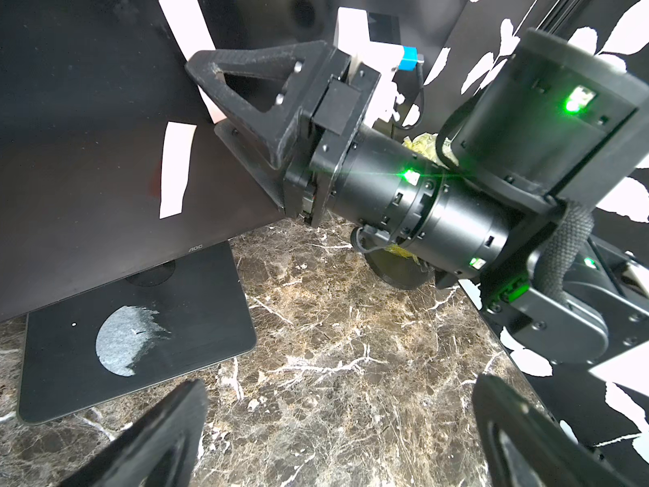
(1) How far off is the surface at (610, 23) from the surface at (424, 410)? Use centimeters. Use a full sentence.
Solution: The actual distance between the surface at (424, 410) and the surface at (610, 23) is close to 81.0 centimeters.
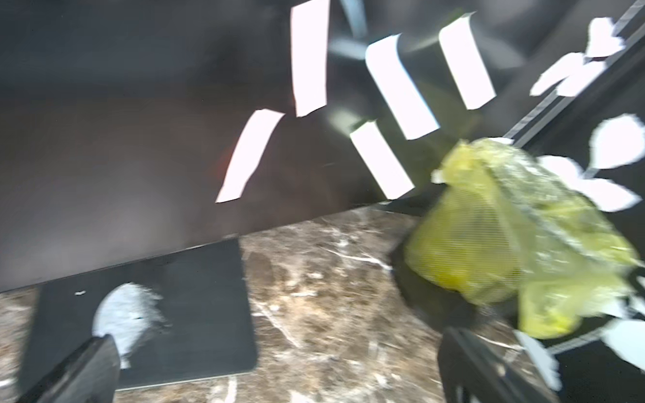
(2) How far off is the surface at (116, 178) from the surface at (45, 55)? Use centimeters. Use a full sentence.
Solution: The actual distance between the surface at (45, 55) and the surface at (116, 178) is close to 8.2 centimeters.
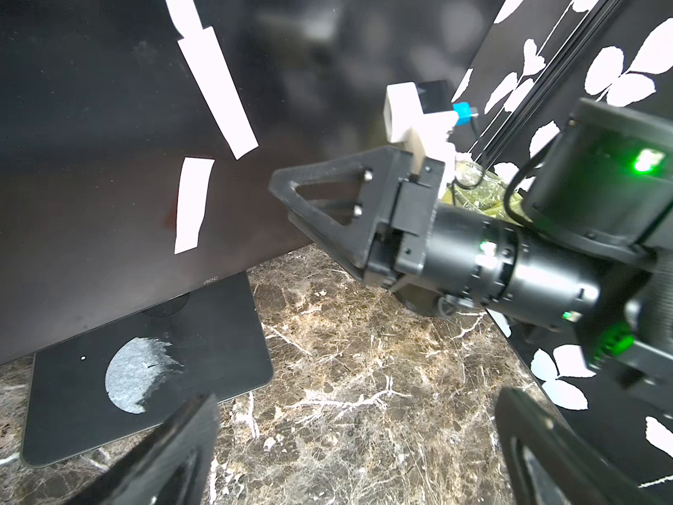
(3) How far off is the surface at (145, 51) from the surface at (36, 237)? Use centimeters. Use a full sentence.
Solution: The actual distance between the surface at (36, 237) and the surface at (145, 51) is close to 12.1 centimeters.
